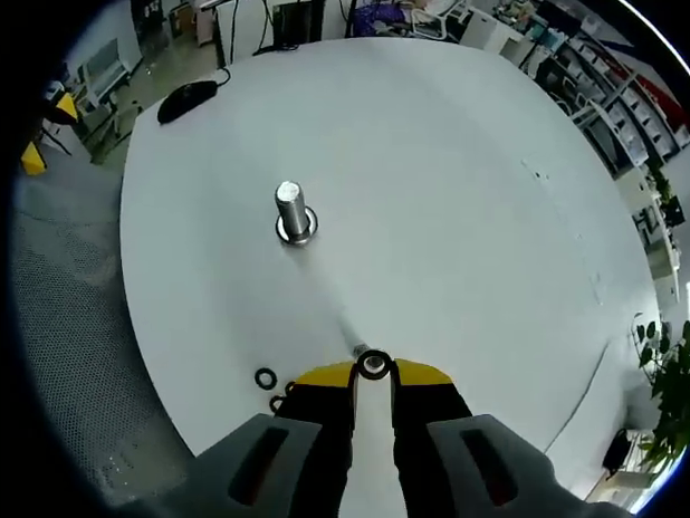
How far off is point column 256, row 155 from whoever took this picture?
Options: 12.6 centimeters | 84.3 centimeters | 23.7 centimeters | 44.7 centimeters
23.7 centimeters
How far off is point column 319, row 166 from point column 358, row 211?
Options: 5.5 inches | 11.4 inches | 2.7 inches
2.7 inches
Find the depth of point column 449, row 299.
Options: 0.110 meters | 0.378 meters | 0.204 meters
0.204 meters
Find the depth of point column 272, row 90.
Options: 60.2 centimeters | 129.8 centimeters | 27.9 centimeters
27.9 centimeters
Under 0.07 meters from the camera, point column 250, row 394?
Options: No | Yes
No
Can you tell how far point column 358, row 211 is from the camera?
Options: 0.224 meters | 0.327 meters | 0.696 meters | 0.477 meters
0.224 meters
